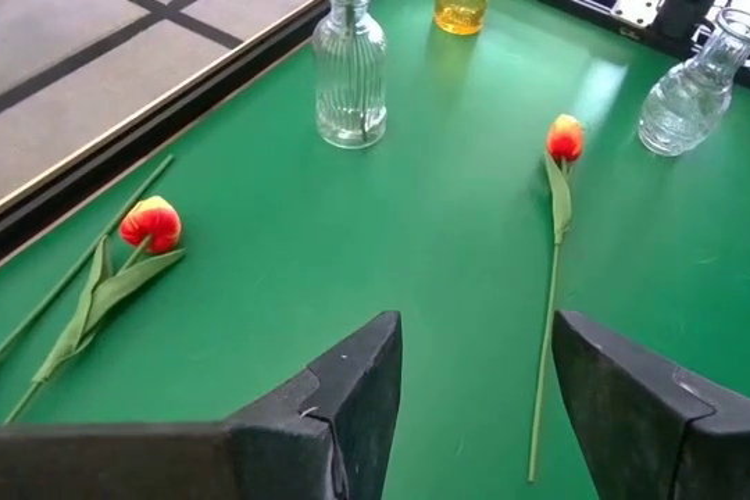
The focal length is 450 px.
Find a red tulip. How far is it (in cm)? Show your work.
Position in the image: (152, 221)
Edges: (133, 208), (173, 248)
Apparent span = √((173 - 133)² + (248 - 208)²) = 57 px
Real span ≈ 3.7 cm
Distance = focal length · real span / apparent span = 450 · 3.7 / 57 = 29.2 cm
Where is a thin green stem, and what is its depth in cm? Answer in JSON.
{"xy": [2, 352], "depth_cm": 27.5}
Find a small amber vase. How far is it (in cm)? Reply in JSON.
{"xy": [449, 21], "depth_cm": 53.4}
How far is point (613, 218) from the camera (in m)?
0.42
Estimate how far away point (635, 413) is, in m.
0.07
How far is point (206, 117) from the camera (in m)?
0.41
